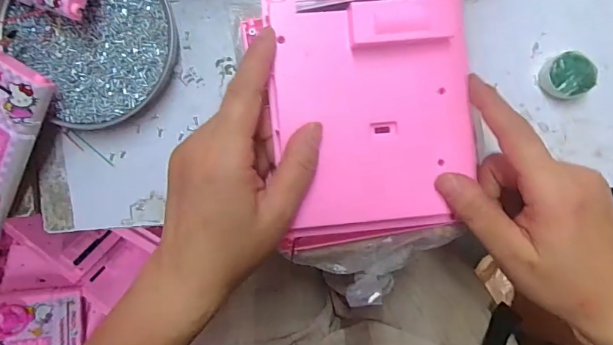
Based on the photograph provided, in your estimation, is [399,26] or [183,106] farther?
[183,106]

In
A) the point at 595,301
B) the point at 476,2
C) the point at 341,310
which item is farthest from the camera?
the point at 341,310

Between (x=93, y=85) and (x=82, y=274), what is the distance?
489 millimetres

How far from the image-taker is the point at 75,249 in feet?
2.28

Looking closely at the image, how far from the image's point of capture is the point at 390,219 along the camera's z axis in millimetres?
283

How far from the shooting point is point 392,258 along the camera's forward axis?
1.037 ft

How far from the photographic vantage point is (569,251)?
0.24 metres

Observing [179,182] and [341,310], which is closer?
[179,182]

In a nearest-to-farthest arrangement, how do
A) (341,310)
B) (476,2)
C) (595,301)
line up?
(595,301), (476,2), (341,310)

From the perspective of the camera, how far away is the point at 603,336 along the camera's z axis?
0.818 ft

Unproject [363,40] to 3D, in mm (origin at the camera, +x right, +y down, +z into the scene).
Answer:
(34, -78, 250)

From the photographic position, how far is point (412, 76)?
265mm

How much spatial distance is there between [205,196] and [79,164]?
18.1 centimetres

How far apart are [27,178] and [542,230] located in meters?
0.37

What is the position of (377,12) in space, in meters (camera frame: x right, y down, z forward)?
(0.041, -0.092, 0.244)

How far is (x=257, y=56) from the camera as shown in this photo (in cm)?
24.1

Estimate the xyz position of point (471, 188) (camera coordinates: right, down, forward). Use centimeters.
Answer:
(9.7, 0.9, 25.7)

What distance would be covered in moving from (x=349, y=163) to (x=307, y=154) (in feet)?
0.11

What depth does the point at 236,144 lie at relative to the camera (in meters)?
0.23

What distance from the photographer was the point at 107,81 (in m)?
0.32

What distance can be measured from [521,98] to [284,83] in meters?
0.19

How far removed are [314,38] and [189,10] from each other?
13.4 cm

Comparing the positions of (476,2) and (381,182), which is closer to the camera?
(381,182)
